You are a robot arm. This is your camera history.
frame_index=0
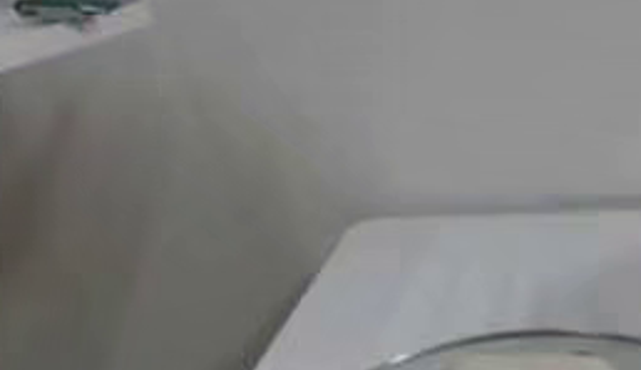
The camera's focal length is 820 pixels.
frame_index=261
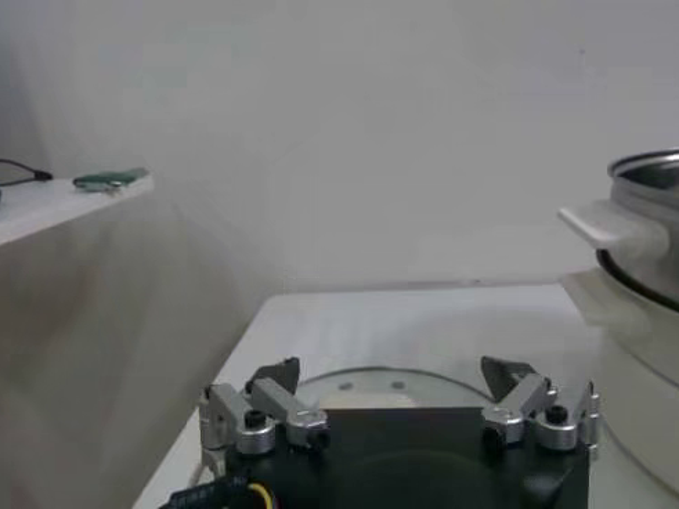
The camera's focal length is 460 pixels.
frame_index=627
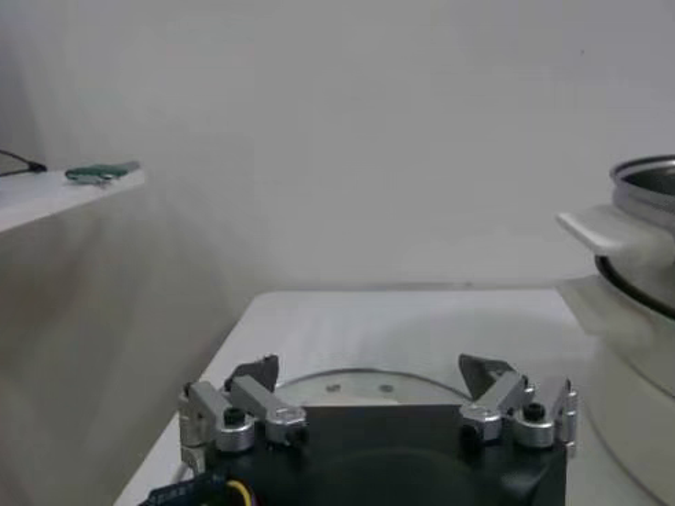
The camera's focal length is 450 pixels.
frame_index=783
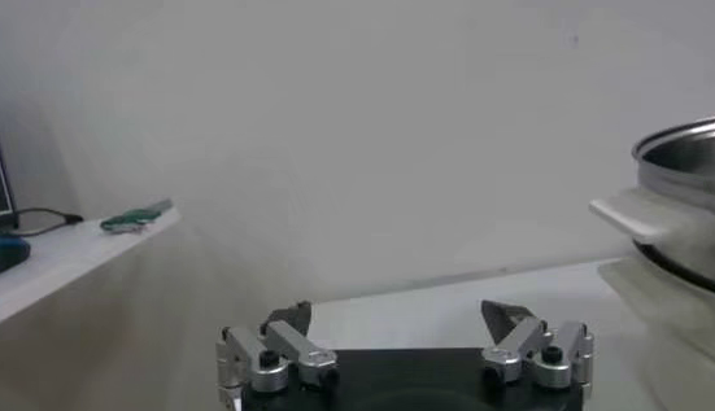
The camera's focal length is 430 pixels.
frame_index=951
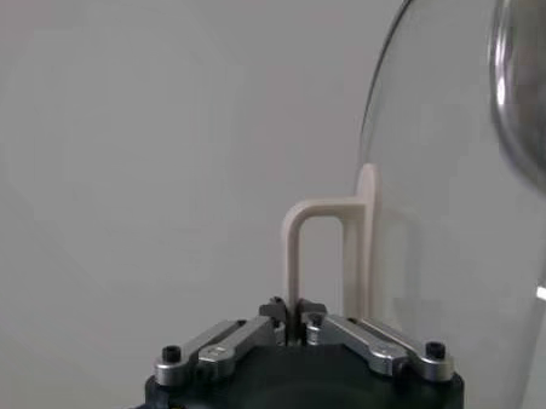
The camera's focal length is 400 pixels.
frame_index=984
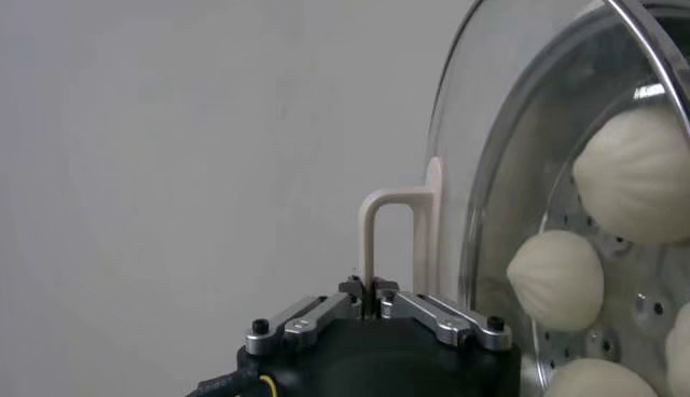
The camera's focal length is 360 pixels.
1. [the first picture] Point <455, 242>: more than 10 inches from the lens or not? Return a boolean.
True
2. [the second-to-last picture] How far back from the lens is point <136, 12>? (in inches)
20.2 inches from the camera.
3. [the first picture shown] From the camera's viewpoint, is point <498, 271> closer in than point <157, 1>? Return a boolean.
True
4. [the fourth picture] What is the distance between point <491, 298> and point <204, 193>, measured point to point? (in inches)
It's about 18.3 inches.
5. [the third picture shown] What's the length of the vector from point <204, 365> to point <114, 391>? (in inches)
Straight line: 7.8 inches.
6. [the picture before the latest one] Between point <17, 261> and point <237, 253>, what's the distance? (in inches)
My estimate is 13.1 inches.
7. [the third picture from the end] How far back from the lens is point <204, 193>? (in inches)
That's 27.1 inches.
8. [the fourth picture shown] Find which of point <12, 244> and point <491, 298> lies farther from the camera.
Point <491, 298> is the farther one.
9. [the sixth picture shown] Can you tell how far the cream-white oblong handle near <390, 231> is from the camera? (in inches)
Somewhere near 21.2 inches.
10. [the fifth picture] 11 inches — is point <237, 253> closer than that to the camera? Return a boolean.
False
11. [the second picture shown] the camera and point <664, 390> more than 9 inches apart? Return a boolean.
True
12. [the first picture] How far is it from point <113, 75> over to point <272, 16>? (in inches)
Straight line: 6.5 inches.
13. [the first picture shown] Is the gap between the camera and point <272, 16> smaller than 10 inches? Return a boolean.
False
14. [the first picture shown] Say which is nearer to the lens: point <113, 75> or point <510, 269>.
Point <510, 269> is closer.
